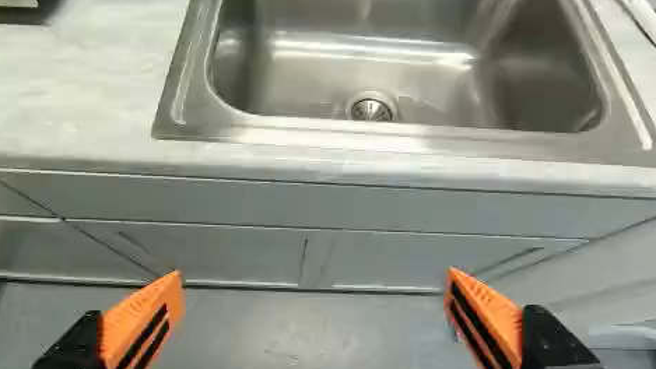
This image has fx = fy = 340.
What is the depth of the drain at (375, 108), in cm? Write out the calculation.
True size ≈ 8.7 cm
Edge pixels: (350, 108), (392, 108)
Size in pixels = 392 - 350 = 42 px
Distance from the camera = focal length · true size / size in pixels = 340 · 8.7 / 42 = 70.4 cm
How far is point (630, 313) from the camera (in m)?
0.556
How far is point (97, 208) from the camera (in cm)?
48.8
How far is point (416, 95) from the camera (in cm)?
70.5
